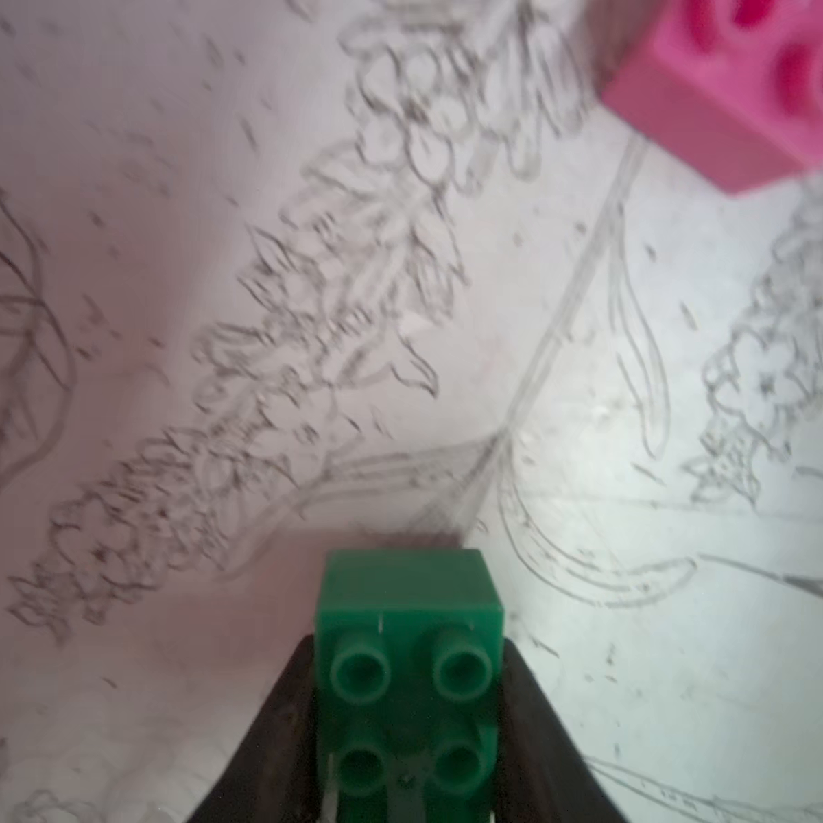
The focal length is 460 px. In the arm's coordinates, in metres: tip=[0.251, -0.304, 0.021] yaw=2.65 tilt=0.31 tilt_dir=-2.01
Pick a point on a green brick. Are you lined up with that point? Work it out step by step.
Green brick: pixel (409, 613)
Spot straight below the gripper: (410, 664)
Gap right in the picture ≈ 0.000 m
Gap up in the picture ≈ 0.021 m
Picture right, in the arm's axes = (cos(yaw), sin(yaw)) = (cos(2.65), sin(2.65)) = (-0.882, 0.472)
Picture up, in the arm's axes = (-sin(yaw), cos(yaw)) = (-0.472, -0.882)
Move = gap right × picture right + gap up × picture up = 0.000 × (-0.882, 0.472) + 0.021 × (-0.472, -0.882) = (-0.010, -0.019) m
Target = tip + move = (0.251, -0.304) + (-0.010, -0.019) = (0.241, -0.323) m
Length of the move = √((-0.010)² + (-0.019)²) = 0.021 m
Lined up (within 0.02 m)? 0.021 ≥ 0.02, so no
